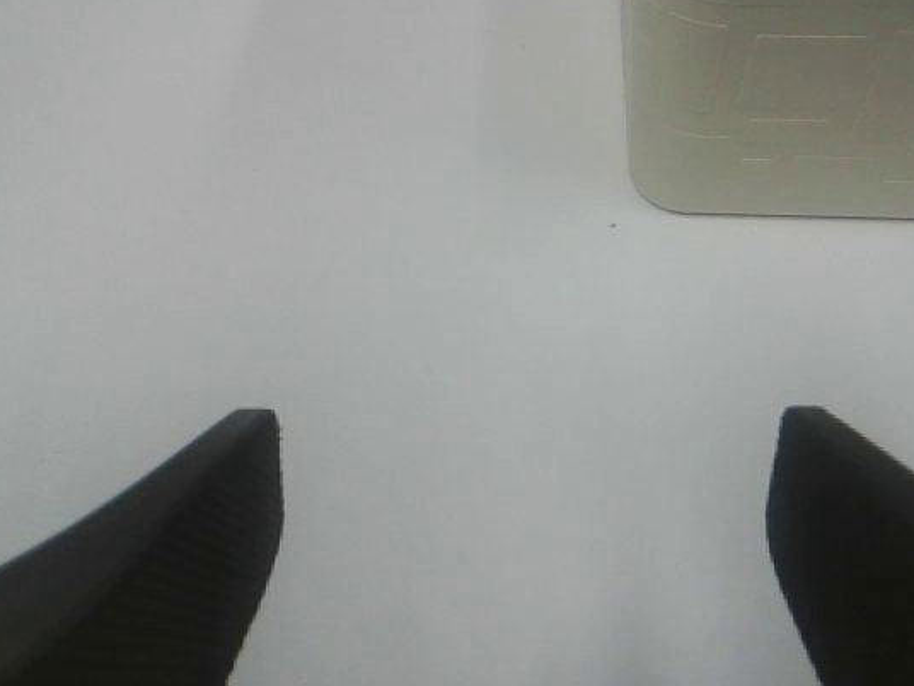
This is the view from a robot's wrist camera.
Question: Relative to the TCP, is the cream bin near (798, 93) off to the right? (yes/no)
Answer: yes

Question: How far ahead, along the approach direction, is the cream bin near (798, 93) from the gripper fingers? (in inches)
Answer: approx. 11.2 in

